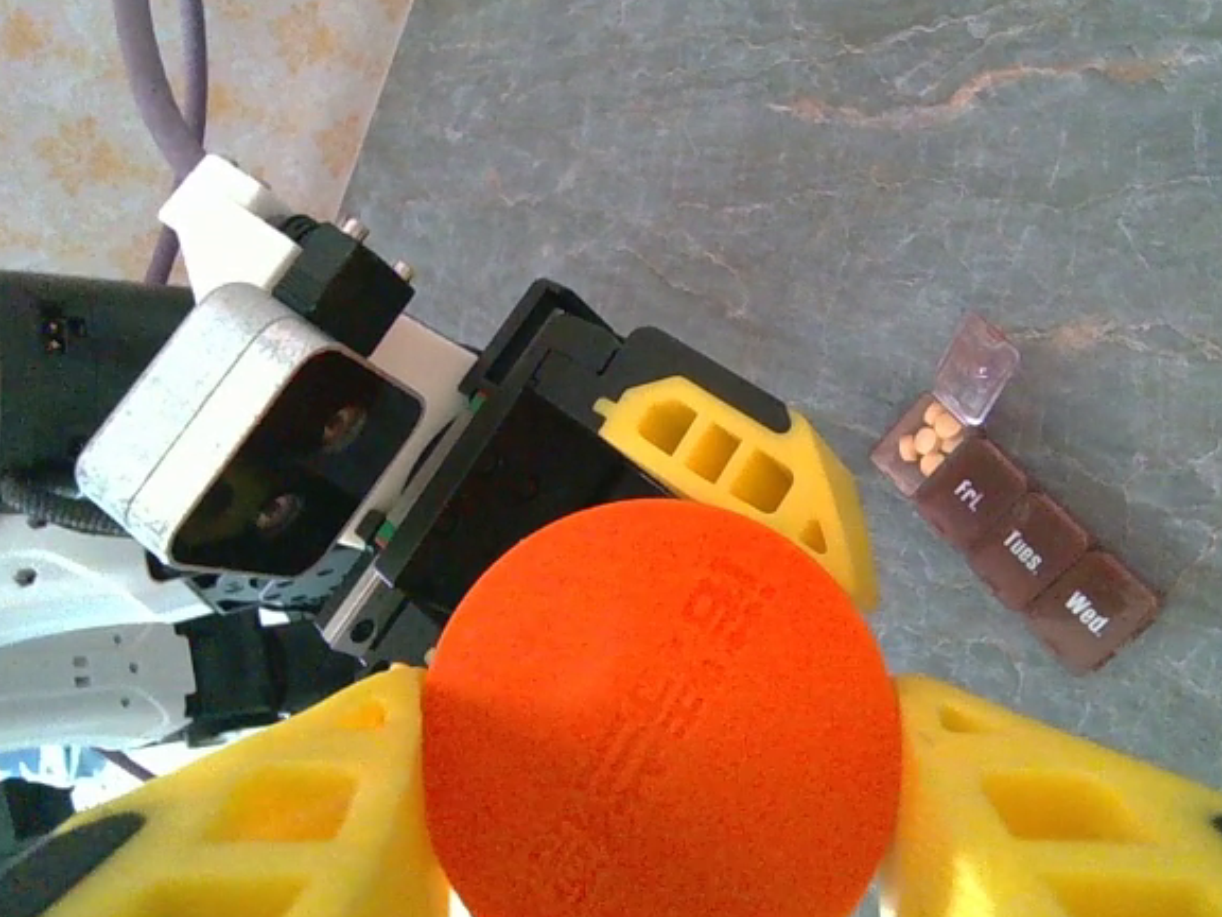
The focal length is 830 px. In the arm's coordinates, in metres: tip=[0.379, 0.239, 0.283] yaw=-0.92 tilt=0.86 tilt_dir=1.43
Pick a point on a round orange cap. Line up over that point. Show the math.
Round orange cap: at (665, 716)
Going straight down, the gripper lands at: (675, 723)
Gap right in the image ≈ 0.009 m
Gap up in the image ≈ 0.004 m
Image right, in the arm's axes = (cos(yaw), sin(yaw)) = (cos(-0.92), sin(-0.92)) = (0.606, -0.796)
Image up, in the arm's axes = (-sin(yaw), cos(yaw)) = (0.796, 0.606)
Move = gap right × image right + gap up × image up = 0.009 × (0.606, -0.796) + 0.004 × (0.796, 0.606) = (0.009, -0.005) m
Target = tip + move = (0.379, 0.239) + (0.009, -0.005) = (0.388, 0.234) m
Distance to move = √(0.009² + (-0.005)²) = 0.010 m
Lined up already (within 0.02 m)? 0.010 < 0.02, so yes
